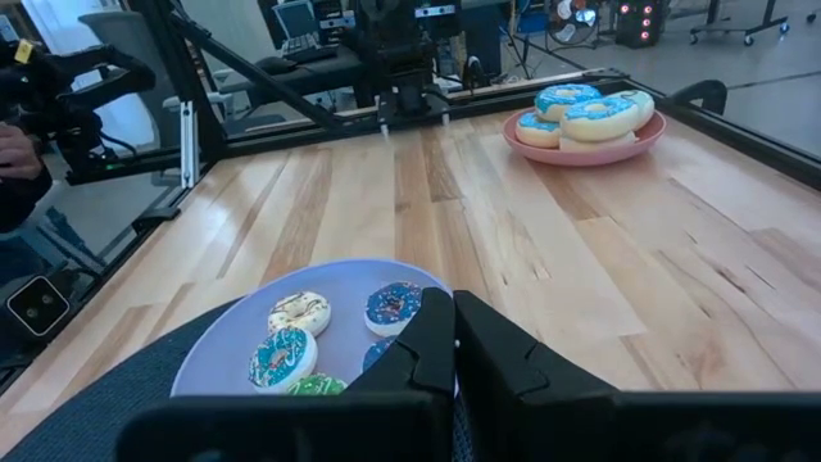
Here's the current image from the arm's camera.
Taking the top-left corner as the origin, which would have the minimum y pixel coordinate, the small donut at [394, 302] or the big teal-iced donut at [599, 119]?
the big teal-iced donut
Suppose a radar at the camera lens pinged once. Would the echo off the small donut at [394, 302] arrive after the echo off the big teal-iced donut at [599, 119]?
no
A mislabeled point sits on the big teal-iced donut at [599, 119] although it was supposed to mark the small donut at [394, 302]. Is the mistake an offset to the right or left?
right
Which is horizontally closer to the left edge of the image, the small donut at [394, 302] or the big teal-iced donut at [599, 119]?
the small donut
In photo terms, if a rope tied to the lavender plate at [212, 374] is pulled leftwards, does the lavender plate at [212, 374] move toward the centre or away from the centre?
away from the centre
